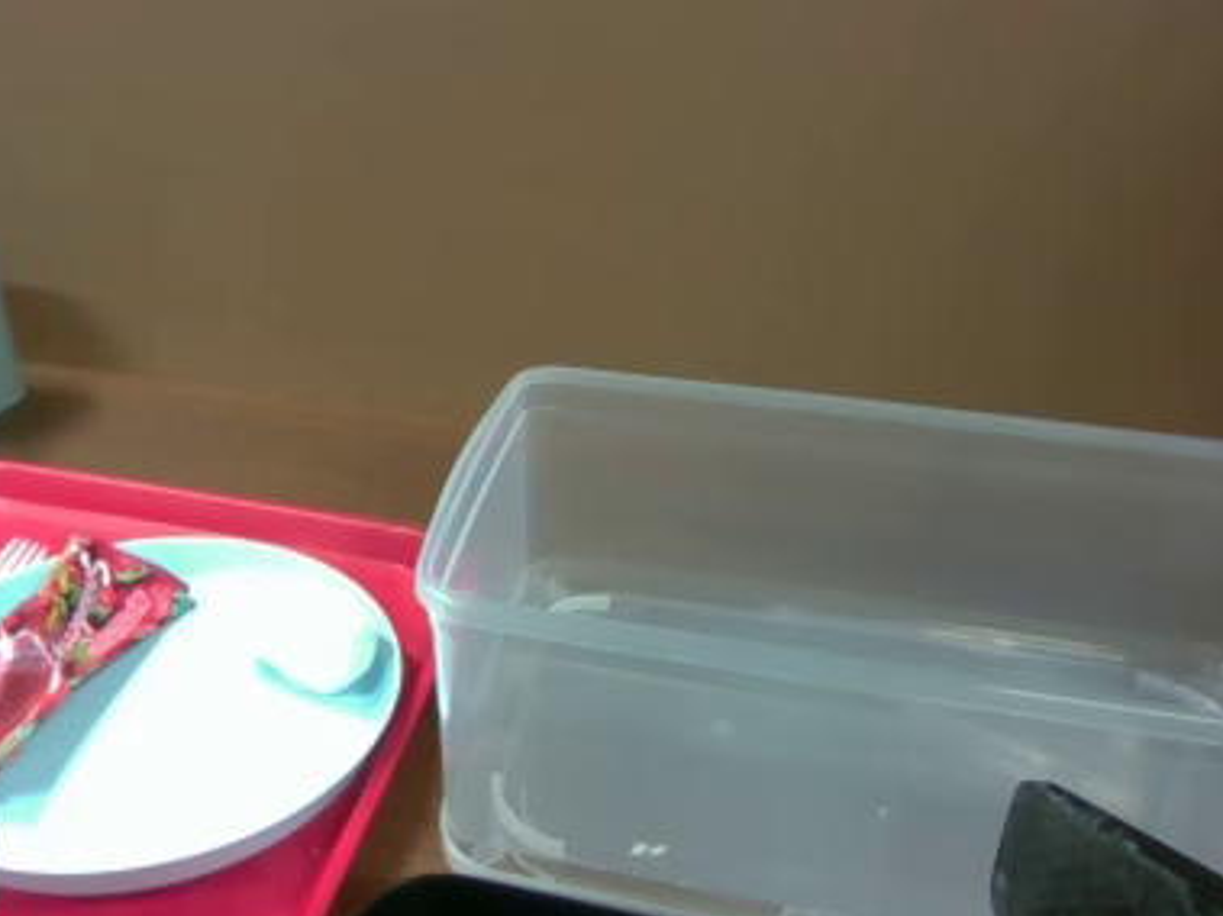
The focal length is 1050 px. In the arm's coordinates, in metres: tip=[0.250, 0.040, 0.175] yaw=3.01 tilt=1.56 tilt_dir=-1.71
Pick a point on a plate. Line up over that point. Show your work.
Plate: pixel (230, 720)
Going straight down, the gripper lands: below the picture
Offset right in the picture: about -0.087 m
Offset up in the picture: about 0.229 m
Picture right, in the arm's axes = (cos(yaw), sin(yaw)) = (cos(3.01), sin(3.01)) = (-0.991, 0.131)
Picture up, in the arm's axes = (-sin(yaw), cos(yaw)) = (-0.131, -0.991)
Move = offset right * picture right + offset up * picture up = -0.087 * (-0.991, 0.131) + 0.229 * (-0.131, -0.991) = (0.056, -0.238) m
New position = tip + move = (0.250, 0.040) + (0.056, -0.238) = (0.306, -0.198) m
Distance to move = sqrt(0.056^2 + (-0.238)^2) = 0.244 m
Lined up before moving (within 0.02 m)? 0.244 >= 0.02, so no
